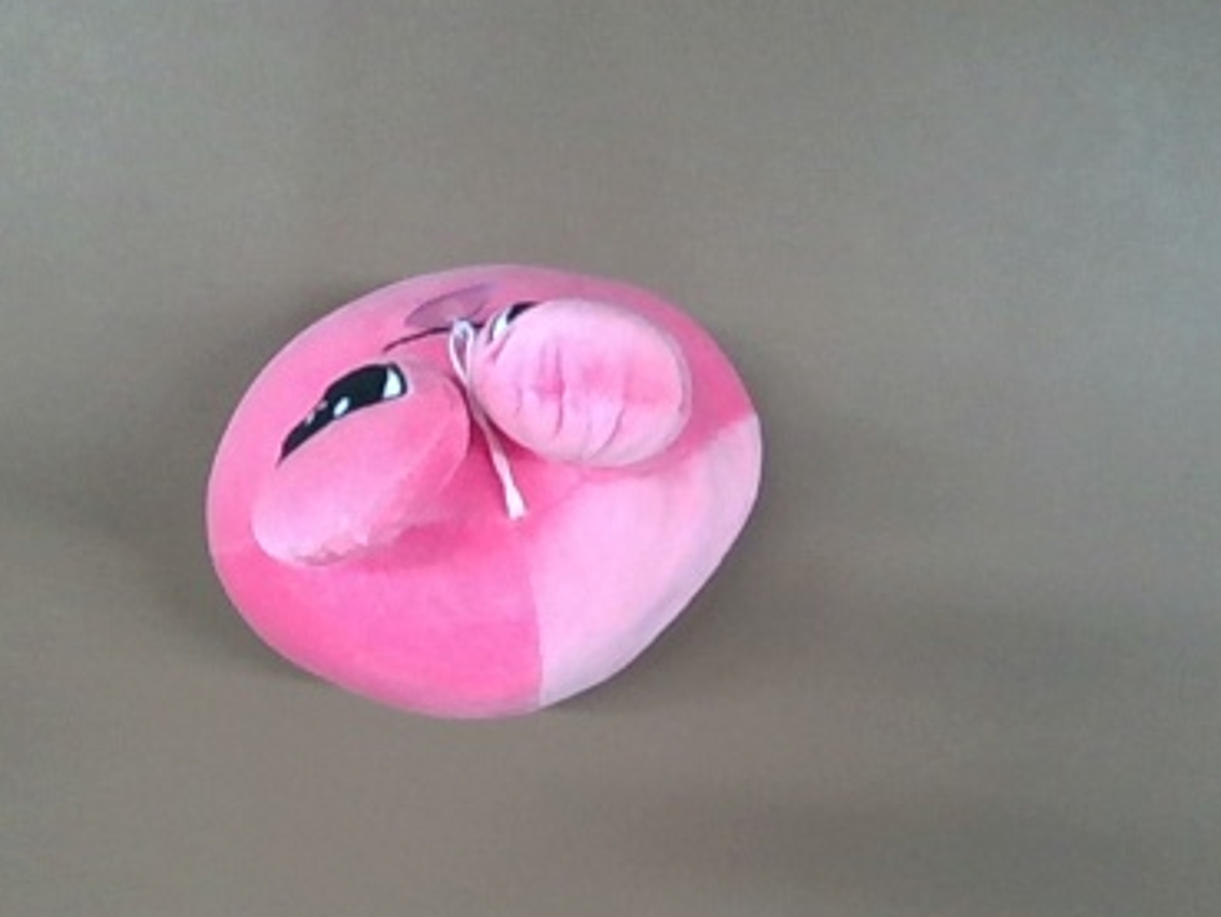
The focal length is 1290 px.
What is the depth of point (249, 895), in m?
0.548
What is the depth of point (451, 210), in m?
0.469
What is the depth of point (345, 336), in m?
0.381
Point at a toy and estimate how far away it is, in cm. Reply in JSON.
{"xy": [481, 481], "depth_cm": 33.9}
